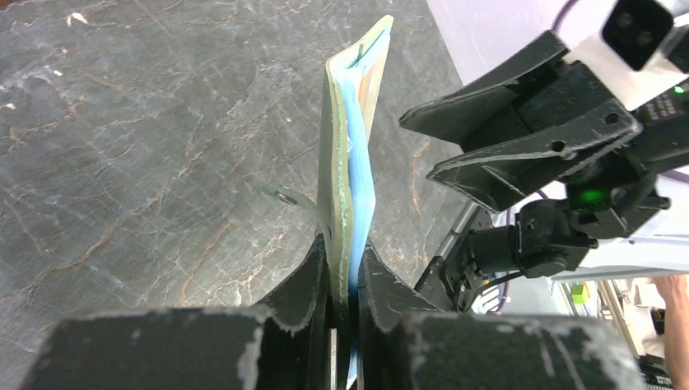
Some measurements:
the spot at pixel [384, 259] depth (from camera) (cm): 37.4
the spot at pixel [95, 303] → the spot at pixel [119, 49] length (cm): 15.9
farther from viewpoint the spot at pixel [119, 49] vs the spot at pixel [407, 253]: spot at pixel [407, 253]
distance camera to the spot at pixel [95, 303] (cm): 19.1
